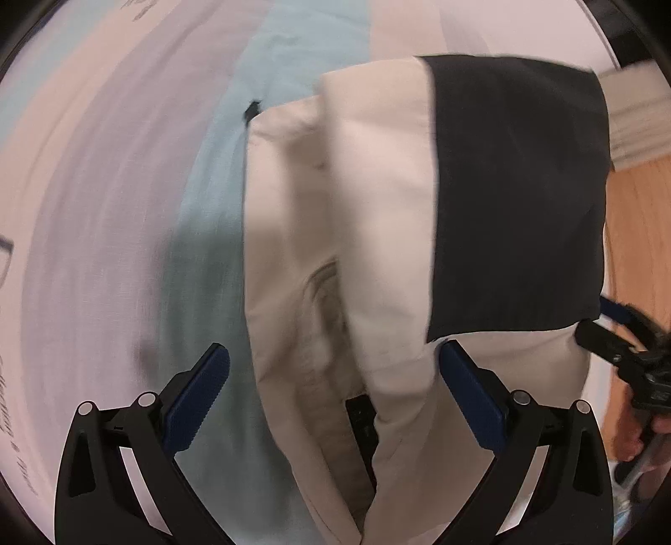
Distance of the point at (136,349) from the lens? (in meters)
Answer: 0.135
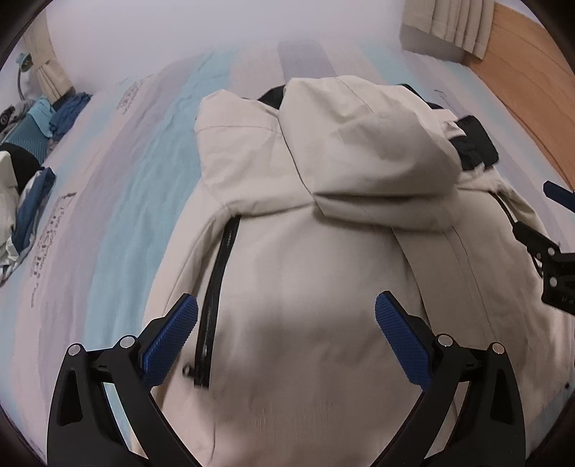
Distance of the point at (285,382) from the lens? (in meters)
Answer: 0.141
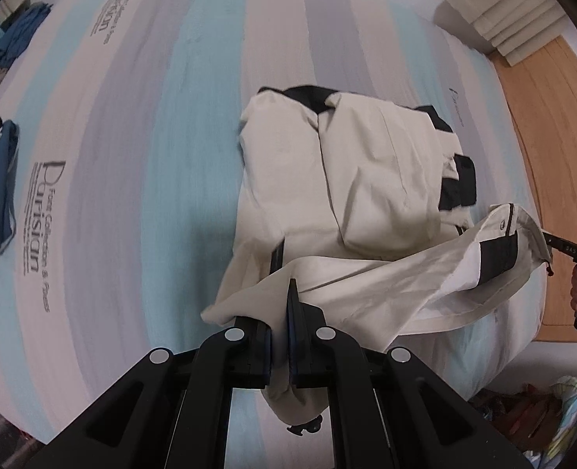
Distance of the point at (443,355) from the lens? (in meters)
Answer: 0.383
